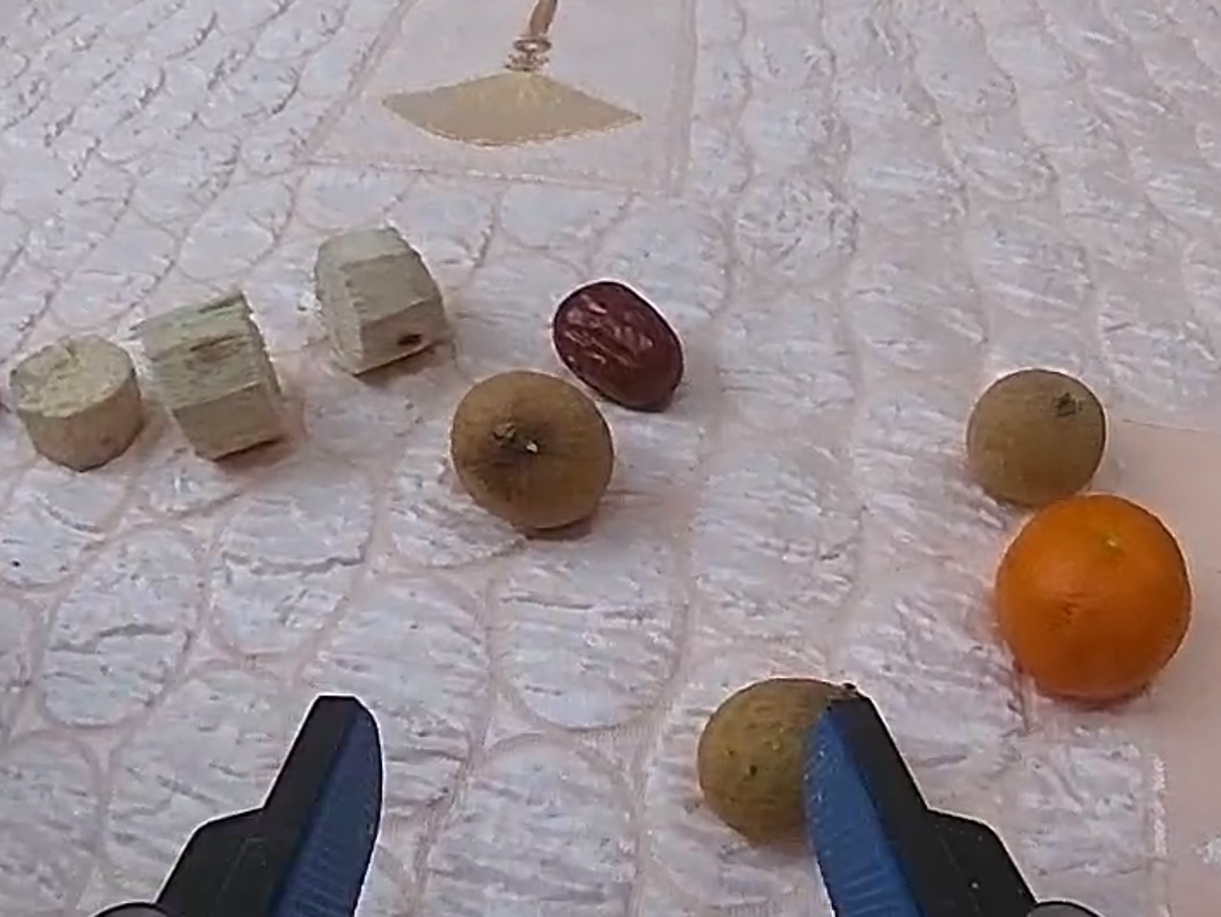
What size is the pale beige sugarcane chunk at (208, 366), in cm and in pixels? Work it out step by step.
Actual size ≈ 2.9 cm
Edge pixels: (187, 308), (240, 451)
Apparent size = √((240 - 187)² + (451 - 308)²) = 153 px
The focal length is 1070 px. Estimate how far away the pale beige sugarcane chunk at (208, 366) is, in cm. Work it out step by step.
Distance from the camera = focal length × actual size / apparent size = 1070 × 2.9 / 153 = 20.3 cm
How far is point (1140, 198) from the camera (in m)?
0.25
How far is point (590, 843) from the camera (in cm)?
14.7
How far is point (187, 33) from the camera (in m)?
0.36
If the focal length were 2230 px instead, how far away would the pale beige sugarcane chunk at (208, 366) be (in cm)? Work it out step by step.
Distance from the camera = focal length × actual size / apparent size = 2230 × 2.9 / 153 = 42.3 cm
